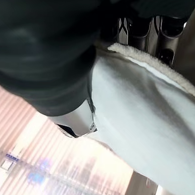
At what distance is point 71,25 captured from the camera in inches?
2.77

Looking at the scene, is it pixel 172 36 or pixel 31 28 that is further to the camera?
pixel 172 36

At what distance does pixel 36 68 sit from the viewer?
76 millimetres

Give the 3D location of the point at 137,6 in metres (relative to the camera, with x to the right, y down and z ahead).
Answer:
(0.022, -0.049, 0.086)

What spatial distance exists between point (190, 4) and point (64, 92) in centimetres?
8.4

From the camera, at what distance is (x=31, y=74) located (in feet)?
0.263

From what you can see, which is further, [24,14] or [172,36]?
[172,36]

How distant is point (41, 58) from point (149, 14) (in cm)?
6.3

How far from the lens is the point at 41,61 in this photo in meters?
0.072

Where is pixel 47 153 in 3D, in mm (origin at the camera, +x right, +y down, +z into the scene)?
(-401, 454, 1281)

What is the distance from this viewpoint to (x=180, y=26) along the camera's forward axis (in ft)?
0.329

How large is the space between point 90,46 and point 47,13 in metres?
0.031

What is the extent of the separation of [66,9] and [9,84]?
0.049 m

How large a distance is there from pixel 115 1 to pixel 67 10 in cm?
3.2

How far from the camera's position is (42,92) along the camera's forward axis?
87 millimetres

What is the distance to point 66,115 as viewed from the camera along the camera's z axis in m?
0.108

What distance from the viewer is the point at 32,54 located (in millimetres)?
69

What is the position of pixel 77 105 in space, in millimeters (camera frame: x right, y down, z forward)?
(-13, 5, 102)

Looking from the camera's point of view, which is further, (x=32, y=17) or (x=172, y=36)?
(x=172, y=36)

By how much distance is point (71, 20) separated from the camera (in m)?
0.069
